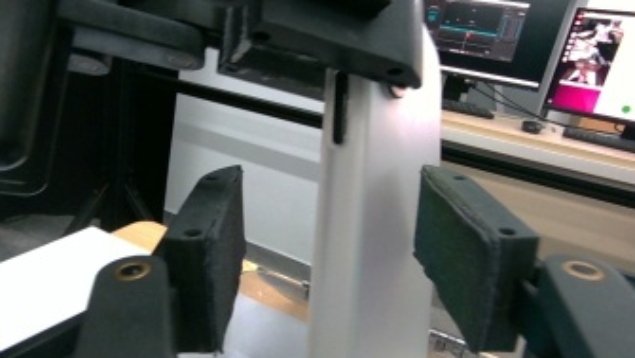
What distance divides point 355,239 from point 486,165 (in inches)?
40.95

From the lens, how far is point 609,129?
155.5cm

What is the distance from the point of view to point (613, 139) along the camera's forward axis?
1423 mm

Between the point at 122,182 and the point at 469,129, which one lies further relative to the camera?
the point at 122,182

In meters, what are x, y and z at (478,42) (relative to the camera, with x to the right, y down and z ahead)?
(0.608, -0.518, 1.577)

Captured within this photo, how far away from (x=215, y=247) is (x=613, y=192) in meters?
1.08

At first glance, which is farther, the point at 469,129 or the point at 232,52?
the point at 469,129

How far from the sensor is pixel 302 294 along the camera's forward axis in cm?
33.6

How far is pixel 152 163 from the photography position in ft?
4.67

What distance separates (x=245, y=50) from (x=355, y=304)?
1.78 inches

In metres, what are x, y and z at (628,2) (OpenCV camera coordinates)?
(1.272, -0.724, 1.730)

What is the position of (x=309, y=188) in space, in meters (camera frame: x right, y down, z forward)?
(-0.030, 0.035, 1.534)

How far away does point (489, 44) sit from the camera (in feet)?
5.13

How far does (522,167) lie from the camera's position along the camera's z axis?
99.3 centimetres

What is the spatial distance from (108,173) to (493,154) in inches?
48.46

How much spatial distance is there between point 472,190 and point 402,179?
2.0 cm

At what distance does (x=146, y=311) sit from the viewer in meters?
0.07

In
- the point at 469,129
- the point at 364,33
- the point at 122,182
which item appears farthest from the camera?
the point at 122,182

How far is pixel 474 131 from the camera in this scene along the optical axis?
1283mm

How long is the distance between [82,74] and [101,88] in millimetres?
71

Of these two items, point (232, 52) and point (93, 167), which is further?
point (93, 167)

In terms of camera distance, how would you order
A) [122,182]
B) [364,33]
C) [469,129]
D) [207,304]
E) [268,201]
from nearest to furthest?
1. [364,33]
2. [207,304]
3. [469,129]
4. [122,182]
5. [268,201]

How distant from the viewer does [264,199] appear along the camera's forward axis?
161.4 centimetres
